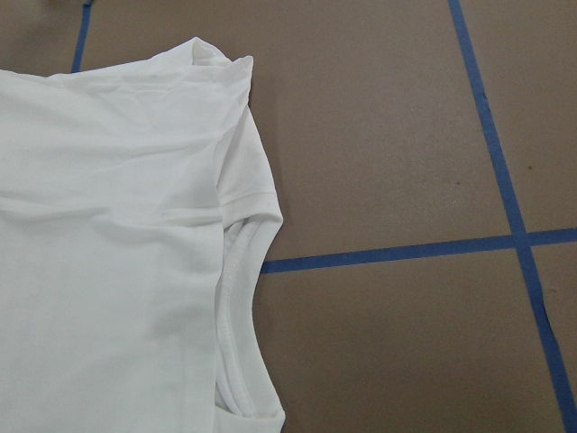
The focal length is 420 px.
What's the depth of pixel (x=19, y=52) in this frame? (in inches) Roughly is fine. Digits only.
19
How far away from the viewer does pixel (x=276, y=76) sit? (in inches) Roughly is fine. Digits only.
16
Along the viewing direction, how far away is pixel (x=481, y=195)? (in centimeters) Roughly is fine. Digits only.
32
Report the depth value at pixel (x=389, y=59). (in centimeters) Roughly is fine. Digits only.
39
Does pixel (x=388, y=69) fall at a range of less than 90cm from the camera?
Yes.
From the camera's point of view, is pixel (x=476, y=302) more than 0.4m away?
No.
